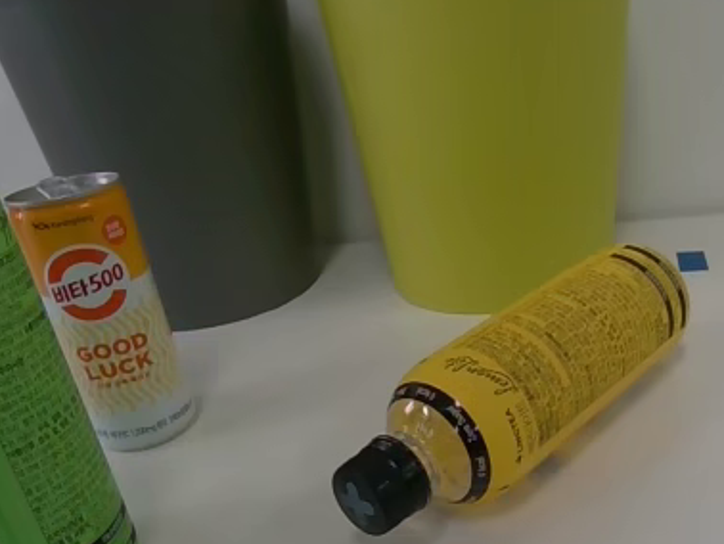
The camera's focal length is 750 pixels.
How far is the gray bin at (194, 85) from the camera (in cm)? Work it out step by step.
True span ≈ 16.6 cm
Edges: (44, 155), (297, 129)
Apparent span = √((297 - 44)² + (155 - 129)²) = 254 px
Distance from the camera = focal length · true span / apparent span = 750 · 16.6 / 254 = 49.0 cm
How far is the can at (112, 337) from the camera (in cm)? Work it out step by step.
True span ≈ 14.0 cm
Edges: (59, 176), (148, 445)
Apparent span = √((148 - 59)² + (445 - 176)²) = 283 px
Distance from the camera = focal length · true span / apparent span = 750 · 14.0 / 283 = 37.1 cm
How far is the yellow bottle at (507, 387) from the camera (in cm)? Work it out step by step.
True span ≈ 5.9 cm
Edges: (464, 336), (556, 446)
Apparent span = √((556 - 464)² + (446 - 336)²) = 143 px
Distance from the camera = focal length · true span / apparent span = 750 · 5.9 / 143 = 30.9 cm
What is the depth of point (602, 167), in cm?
47.3
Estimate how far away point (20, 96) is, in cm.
46.5
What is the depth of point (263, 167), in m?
0.509
